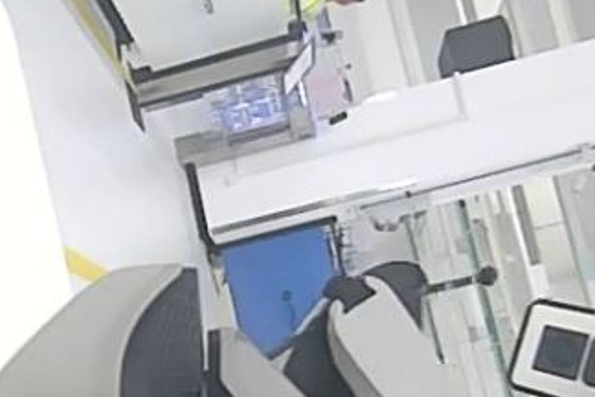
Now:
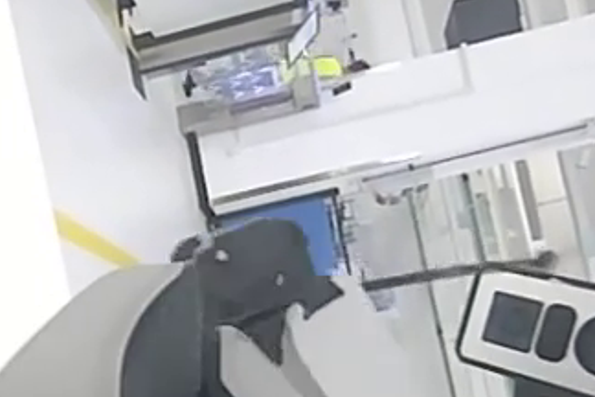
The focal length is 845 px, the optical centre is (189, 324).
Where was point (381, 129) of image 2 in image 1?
[377, 157]
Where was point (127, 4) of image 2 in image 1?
[126, 40]
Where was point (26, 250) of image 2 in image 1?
[37, 283]
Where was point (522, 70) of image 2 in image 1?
[515, 98]
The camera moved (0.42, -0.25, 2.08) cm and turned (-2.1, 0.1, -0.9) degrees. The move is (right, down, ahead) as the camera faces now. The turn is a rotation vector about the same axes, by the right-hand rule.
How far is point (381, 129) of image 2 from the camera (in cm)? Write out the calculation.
Match in image 1: (377, 157)
Lens distortion: small
Corrected for the turn = (377, 157) rotated by (2.1, -0.1, 0.9) degrees = (380, 128)
Shift in x = 380 - 381 = -1 px, too small to triangulate
Depth ≈ 336.8 cm
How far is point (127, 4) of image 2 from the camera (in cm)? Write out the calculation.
Match in image 1: (126, 40)
Lens distortion: small
Corrected for the turn = (126, 40) rotated by (2.1, -0.1, 0.9) degrees = (128, 4)
Shift in x = 128 - 127 = 1 px, too small to triangulate
Depth ≈ 361.5 cm
